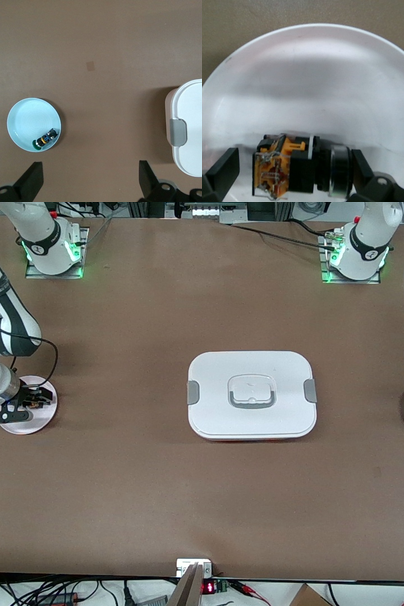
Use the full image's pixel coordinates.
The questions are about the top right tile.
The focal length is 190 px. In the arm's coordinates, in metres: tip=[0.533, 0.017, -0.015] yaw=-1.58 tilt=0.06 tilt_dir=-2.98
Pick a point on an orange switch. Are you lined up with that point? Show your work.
Orange switch: pixel (298, 169)
Where the gripper would land: (296, 153)
Offset right in the picture: about 0.004 m
Offset up in the picture: about 0.011 m, ignoring height (the point only appears below the landing spot because of the viewpoint)
Picture right, in the arm's axes = (cos(yaw), sin(yaw)) = (cos(-1.58), sin(-1.58)) = (-0.009, -1.000)
Picture up, in the arm's axes = (-sin(yaw), cos(yaw)) = (1.000, -0.009)
Move = offset right * picture right + offset up * picture up = 0.004 * (-0.009, -1.000) + 0.011 * (1.000, -0.009) = (0.011, -0.004) m
Target = tip + move = (0.533, 0.017) + (0.011, -0.004) = (0.544, 0.013) m
Distance to move = sqrt(0.011^2 + (-0.004)^2) = 0.012 m
Lined up (within 0.02 m)? 0.012 < 0.02, so yes
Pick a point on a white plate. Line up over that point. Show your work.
White plate: pixel (317, 64)
Where the gripper would land: (296, 153)
Offset right in the picture: about 0.018 m
Offset up in the picture: about 0.077 m
Picture right, in the arm's axes = (cos(yaw), sin(yaw)) = (cos(-1.58), sin(-1.58)) = (-0.009, -1.000)
Picture up, in the arm's axes = (-sin(yaw), cos(yaw)) = (1.000, -0.009)
Move = offset right * picture right + offset up * picture up = 0.018 * (-0.009, -1.000) + 0.077 * (1.000, -0.009) = (0.077, -0.019) m
Target = tip + move = (0.533, 0.017) + (0.077, -0.019) = (0.610, -0.002) m
Distance to move = sqrt(0.077^2 + (-0.019)^2) = 0.079 m
Lined up before moving (within 0.02 m)? 0.079 >= 0.02, so no
